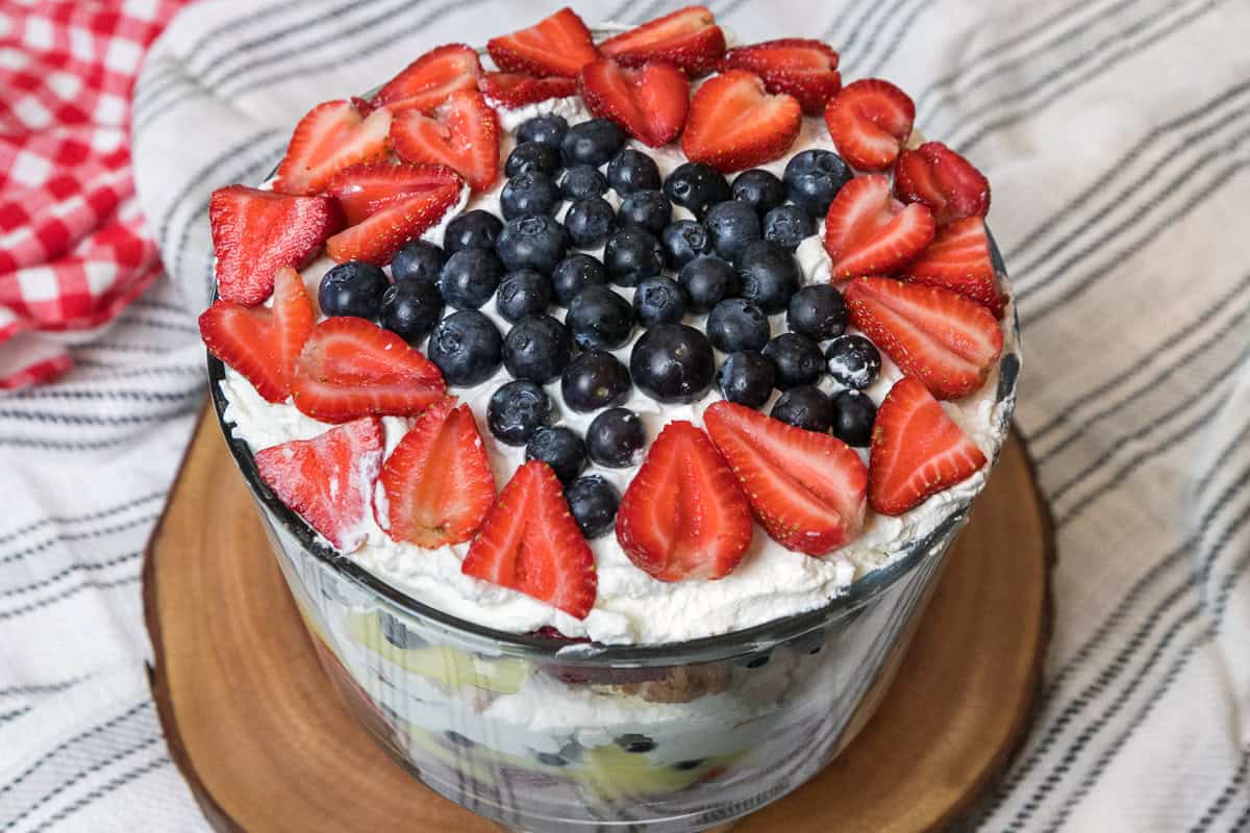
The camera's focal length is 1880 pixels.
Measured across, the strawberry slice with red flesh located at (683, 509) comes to 31 millimetres.
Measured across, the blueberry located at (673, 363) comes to 19 millimetres.
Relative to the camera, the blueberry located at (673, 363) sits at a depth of 451 millimetres.
